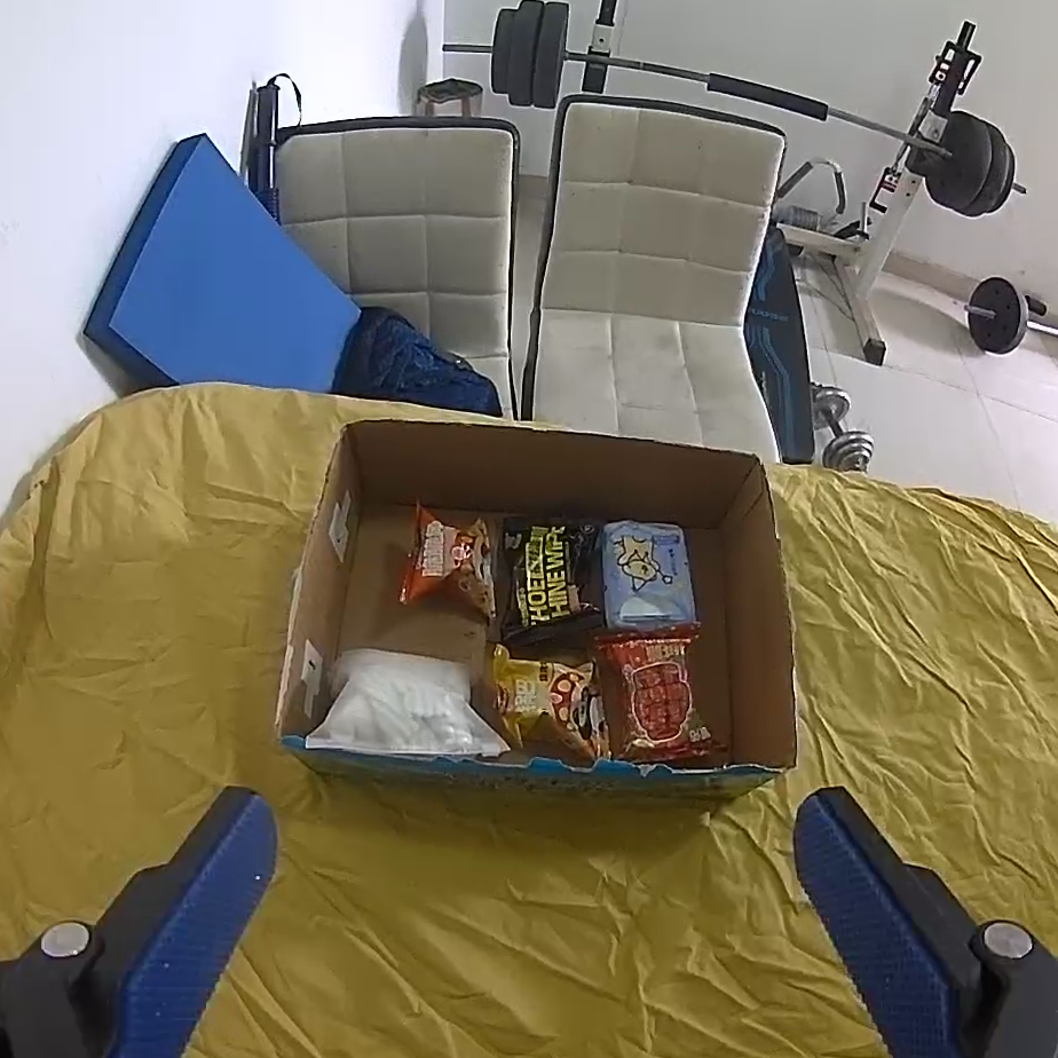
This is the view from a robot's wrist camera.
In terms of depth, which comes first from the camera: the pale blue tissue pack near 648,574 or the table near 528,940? The table
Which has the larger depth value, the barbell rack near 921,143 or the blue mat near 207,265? The barbell rack
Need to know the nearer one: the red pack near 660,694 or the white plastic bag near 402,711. The white plastic bag
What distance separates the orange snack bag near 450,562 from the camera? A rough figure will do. Approx. 500 mm
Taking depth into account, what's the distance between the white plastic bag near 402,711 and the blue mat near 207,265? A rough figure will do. Approx. 594 mm
